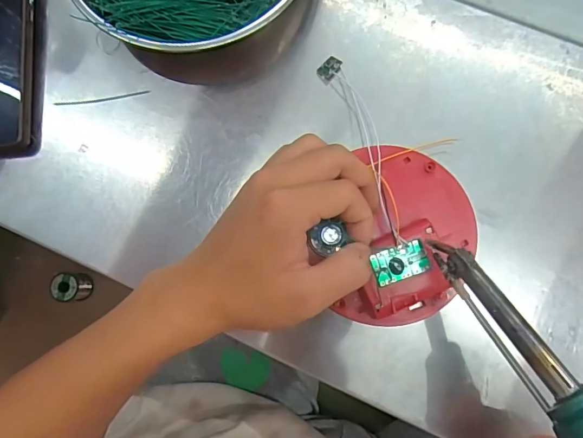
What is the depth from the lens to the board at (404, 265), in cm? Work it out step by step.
Edges: (372, 271), (426, 252)
Actual span across the line of sight ≈ 3.7 cm
Apparent span = sqrt((426 - 372)^2 + (271 - 252)^2) = 57 px
Focal length ≈ 420 px
Depth = focal length * actual span / apparent span = 420 * 3.7 / 57 = 27.3 cm
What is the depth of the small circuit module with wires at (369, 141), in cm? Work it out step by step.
Edges: (323, 63), (405, 242)
Actual span across the line of sight ≈ 13.8 cm
Apparent span = sqrt((405 - 323)^2 + (242 - 63)^2) = 197 px
Depth = focal length * actual span / apparent span = 420 * 13.8 / 197 = 29.4 cm
